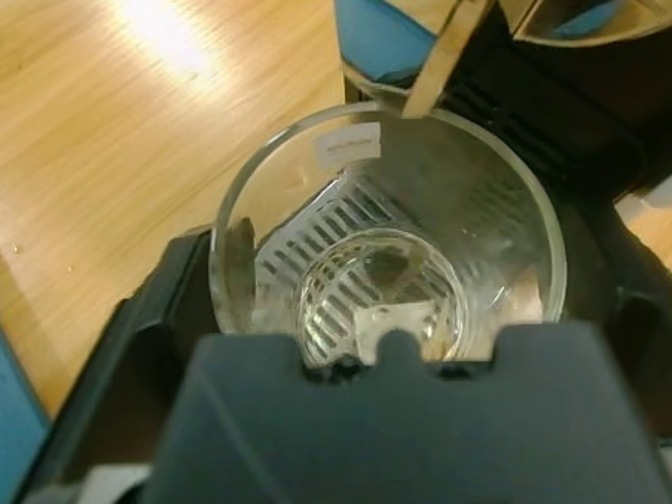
range to pixel <586, 86>: 74 mm
pixel <512, 78> z distance from camera: 83 mm
measured distance pixel <626, 137> to pixel <512, 78>: 24 mm
pixel <11, 49> depth: 251 mm
